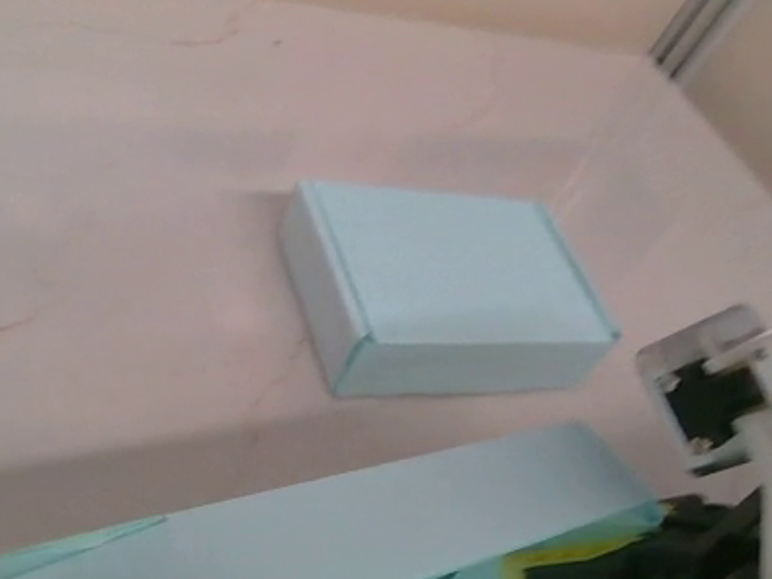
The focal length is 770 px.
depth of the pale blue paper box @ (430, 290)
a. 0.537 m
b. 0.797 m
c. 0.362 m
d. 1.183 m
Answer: c
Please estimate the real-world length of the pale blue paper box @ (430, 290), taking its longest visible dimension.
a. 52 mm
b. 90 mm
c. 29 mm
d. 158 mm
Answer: d
